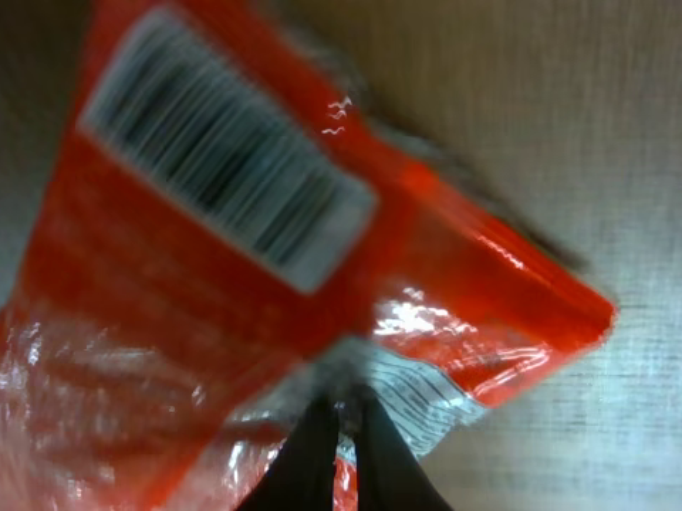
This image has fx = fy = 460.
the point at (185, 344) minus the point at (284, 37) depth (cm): 2.8
